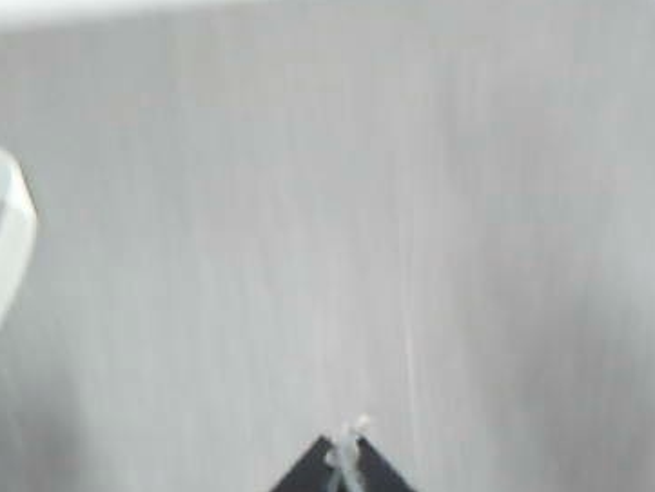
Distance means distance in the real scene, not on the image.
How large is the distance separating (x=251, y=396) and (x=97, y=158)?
21.8 cm

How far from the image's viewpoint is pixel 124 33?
0.66m

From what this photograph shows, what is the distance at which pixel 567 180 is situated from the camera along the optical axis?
0.58 metres

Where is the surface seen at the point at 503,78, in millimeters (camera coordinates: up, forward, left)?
(129, 637, -136)

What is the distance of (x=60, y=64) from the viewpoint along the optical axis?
2.094 ft

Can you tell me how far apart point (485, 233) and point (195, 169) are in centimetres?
20.9

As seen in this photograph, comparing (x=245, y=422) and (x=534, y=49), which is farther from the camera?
(x=534, y=49)

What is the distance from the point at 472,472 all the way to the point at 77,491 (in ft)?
0.73

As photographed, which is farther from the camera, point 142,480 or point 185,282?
point 185,282

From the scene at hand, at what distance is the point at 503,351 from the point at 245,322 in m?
0.16

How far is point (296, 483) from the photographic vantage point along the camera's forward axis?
10.7cm

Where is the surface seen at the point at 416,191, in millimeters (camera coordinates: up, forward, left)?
(38, 577, -63)

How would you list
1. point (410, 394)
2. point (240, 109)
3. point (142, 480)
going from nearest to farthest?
point (142, 480) → point (410, 394) → point (240, 109)

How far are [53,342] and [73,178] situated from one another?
0.422 ft

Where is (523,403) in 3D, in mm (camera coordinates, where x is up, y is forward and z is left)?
(-95, 484, -118)

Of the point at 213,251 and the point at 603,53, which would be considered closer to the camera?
the point at 213,251

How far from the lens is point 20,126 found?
60.6 centimetres

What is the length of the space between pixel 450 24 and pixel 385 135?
0.13 m

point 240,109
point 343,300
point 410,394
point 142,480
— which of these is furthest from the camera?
point 240,109

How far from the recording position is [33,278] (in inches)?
21.03

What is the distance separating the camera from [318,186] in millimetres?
579

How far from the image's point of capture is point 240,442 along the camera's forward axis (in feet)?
1.55

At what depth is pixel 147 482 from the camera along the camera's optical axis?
1.503ft
